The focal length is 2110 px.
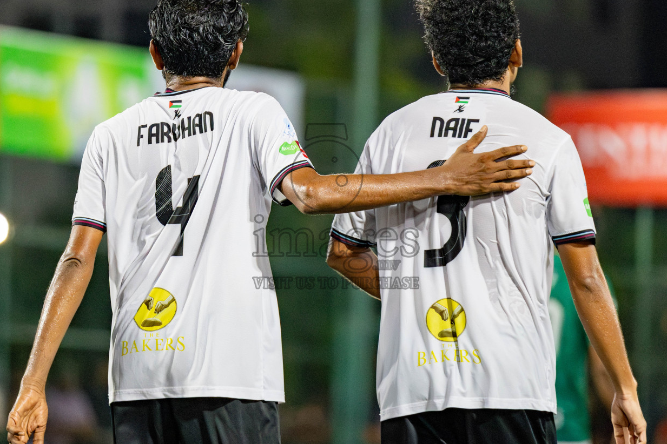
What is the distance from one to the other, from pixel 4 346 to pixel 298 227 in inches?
322

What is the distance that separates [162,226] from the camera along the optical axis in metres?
6.48

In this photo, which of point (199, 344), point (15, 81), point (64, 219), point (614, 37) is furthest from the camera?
point (614, 37)

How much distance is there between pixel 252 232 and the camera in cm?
643

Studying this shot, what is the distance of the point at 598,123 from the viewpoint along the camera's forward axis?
2961 centimetres

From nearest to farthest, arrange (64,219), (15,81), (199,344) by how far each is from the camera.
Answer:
1. (199,344)
2. (15,81)
3. (64,219)

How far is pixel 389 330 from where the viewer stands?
647 cm

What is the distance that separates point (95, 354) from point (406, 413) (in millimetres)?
21867

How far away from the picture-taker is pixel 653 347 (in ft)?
107

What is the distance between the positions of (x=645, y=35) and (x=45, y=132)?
64.3 feet

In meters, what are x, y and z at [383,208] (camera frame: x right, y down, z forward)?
(0.16, -0.04, 6.66)

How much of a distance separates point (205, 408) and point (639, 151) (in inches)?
927

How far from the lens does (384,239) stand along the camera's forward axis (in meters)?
6.67

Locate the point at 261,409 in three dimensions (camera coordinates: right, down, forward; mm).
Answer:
(-212, 554, 6227)

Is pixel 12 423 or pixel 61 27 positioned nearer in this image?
pixel 12 423

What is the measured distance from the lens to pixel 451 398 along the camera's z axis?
6.16 meters

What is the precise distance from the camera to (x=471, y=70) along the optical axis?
263 inches

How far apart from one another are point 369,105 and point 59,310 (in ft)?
72.8

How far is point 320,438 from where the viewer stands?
90.9 feet

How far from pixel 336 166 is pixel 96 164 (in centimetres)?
2206

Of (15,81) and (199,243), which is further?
(15,81)

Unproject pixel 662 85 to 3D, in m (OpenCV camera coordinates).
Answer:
(6.39, -2.65, 40.94)

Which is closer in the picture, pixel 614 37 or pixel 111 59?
pixel 111 59
